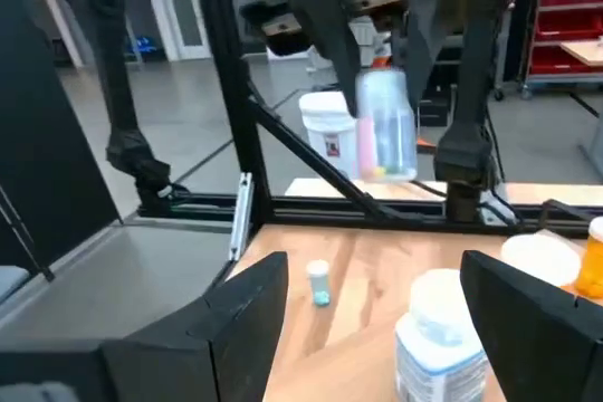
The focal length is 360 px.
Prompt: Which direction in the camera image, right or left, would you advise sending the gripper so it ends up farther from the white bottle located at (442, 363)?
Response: left

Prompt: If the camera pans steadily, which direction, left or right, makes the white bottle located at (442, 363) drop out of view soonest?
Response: left

